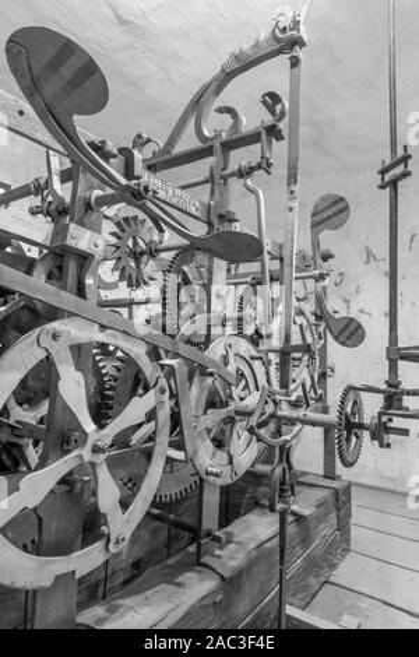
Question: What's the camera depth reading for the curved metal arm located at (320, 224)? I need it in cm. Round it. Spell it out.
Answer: one hundred seventy-nine centimetres

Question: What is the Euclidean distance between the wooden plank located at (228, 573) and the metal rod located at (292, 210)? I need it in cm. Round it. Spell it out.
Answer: ninety-four centimetres

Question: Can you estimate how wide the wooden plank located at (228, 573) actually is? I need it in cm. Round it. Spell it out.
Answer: twenty centimetres

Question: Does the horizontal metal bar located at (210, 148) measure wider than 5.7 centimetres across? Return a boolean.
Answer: false

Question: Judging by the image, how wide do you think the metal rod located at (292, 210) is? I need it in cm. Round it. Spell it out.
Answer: three centimetres

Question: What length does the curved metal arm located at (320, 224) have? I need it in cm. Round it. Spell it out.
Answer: forty-nine centimetres

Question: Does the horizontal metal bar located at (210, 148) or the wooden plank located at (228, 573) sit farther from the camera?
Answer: the horizontal metal bar

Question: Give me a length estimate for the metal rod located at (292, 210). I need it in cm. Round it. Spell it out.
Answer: ninety-two centimetres

